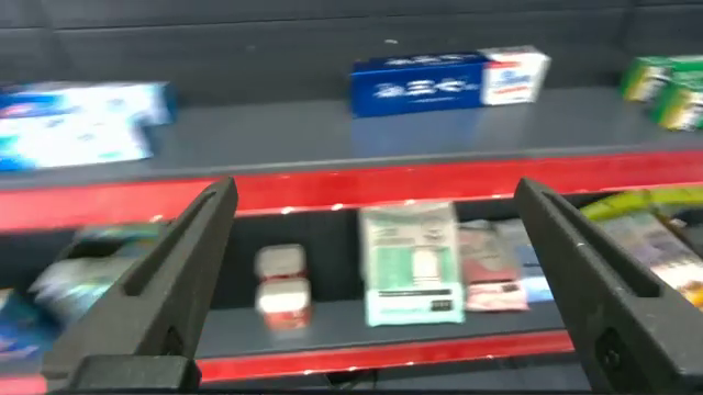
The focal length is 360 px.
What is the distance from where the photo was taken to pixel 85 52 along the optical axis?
527 millimetres

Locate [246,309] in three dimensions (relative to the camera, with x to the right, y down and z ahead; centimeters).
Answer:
(-19.8, 19.4, 66.4)

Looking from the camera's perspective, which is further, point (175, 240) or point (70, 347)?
point (175, 240)

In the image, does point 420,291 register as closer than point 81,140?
No

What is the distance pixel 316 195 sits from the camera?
1.092 ft

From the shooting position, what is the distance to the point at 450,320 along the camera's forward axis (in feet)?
2.063

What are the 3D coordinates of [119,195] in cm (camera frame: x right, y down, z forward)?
(-21.0, -0.7, 32.0)

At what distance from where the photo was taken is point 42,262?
0.626 meters

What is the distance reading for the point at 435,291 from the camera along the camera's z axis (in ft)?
2.056

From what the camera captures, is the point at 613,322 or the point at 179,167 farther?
the point at 179,167

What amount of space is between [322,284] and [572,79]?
1.701ft

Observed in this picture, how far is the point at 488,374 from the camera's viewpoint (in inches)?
37.31

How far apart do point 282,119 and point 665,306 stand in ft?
1.215

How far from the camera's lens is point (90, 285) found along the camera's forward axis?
1.635 feet

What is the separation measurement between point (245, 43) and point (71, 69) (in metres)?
0.250

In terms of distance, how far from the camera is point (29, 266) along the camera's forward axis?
24.46 inches

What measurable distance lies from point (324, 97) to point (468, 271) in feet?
1.409

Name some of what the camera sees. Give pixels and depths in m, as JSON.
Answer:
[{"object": "matching blue box", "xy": [449, 81], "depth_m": 0.395}]
